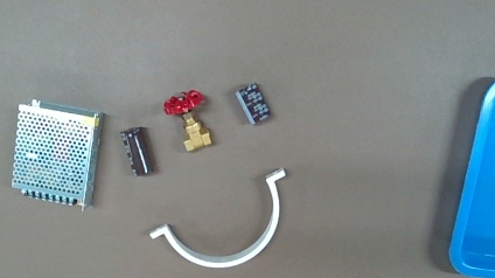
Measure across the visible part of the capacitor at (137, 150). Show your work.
Real size ≈ 6.4 cm
Opposite edges: (131, 127), (145, 174)
Size in pixels = √((145 - 131)² + (174 - 127)²) = 49 px
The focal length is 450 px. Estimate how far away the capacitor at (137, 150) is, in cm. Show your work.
Depth = focal length × real size / size in pixels = 450 × 6.4 / 49 = 58.8 cm
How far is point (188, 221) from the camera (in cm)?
63.0
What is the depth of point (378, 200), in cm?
61.4
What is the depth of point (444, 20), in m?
0.57
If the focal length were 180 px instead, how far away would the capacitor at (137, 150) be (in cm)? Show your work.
Depth = focal length × real size / size in pixels = 180 × 6.4 / 49 = 23.5 cm
